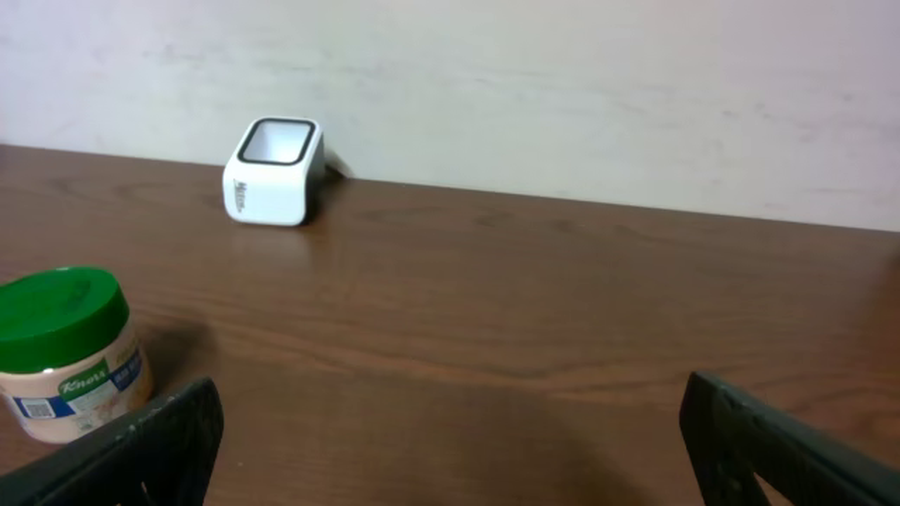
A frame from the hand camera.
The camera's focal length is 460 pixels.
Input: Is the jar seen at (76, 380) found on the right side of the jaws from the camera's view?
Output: nope
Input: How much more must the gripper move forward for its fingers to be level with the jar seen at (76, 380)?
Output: 112 millimetres
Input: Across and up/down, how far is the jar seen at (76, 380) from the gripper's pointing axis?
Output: left: 192 millimetres and down: 87 millimetres
